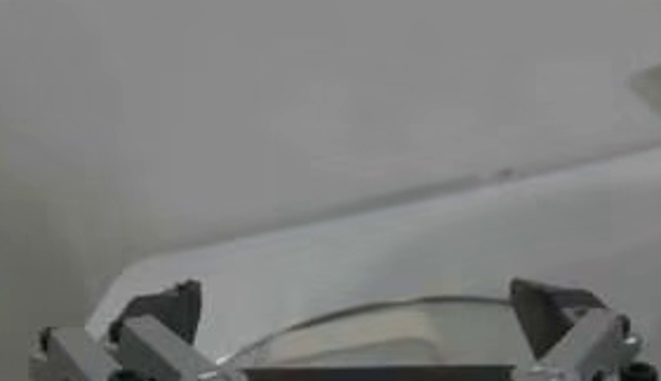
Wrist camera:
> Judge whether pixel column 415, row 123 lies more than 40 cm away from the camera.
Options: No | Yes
Yes
